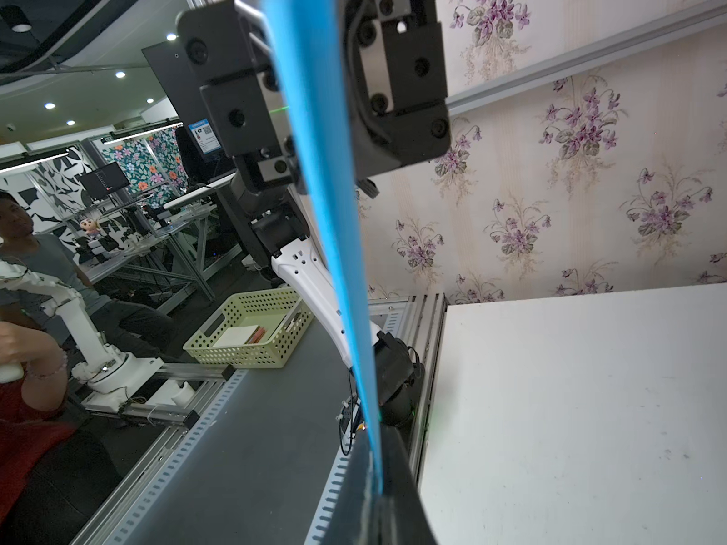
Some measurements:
the point at <41, 498> depth from viewpoint: 640 millimetres
camera depth of the point at <530, 19>: 447 millimetres
spatial distance the point at <574, 93> to the point at <561, 386>: 430 millimetres
camera-to-point at <561, 386> distance: 458 millimetres
